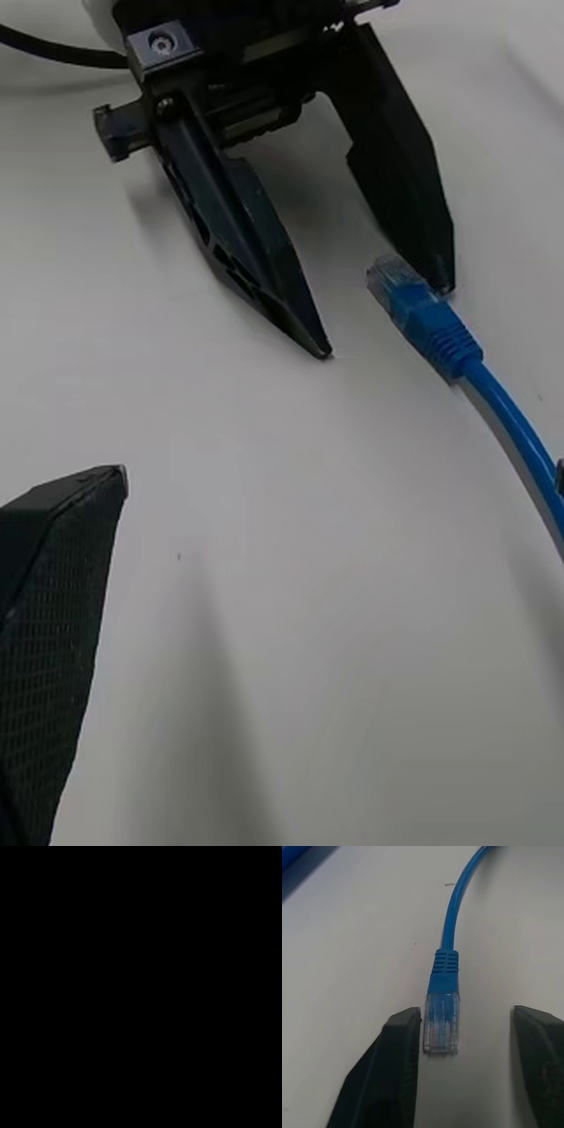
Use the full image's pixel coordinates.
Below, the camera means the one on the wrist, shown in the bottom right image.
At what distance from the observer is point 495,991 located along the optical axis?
10.5cm

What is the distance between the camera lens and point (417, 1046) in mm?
93

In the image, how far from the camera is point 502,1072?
0.292 feet

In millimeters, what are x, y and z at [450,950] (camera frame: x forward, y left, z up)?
(105, -11, 14)

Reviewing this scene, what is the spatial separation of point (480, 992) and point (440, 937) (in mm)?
33

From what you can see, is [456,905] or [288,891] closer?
[456,905]

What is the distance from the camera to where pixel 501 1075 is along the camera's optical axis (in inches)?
3.48

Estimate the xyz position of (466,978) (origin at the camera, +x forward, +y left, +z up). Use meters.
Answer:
(0.109, -0.018, 0.003)

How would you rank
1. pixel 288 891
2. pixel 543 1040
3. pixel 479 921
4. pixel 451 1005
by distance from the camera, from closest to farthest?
pixel 543 1040, pixel 451 1005, pixel 479 921, pixel 288 891

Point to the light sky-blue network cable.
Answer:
(449,972)

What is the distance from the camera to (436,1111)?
3.36 inches

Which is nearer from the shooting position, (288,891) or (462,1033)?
(462,1033)

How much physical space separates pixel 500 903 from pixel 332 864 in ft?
0.349

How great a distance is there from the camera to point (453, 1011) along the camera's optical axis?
0.316 feet

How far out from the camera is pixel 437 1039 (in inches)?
3.68

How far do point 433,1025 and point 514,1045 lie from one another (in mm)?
29

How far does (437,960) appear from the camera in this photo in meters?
0.103
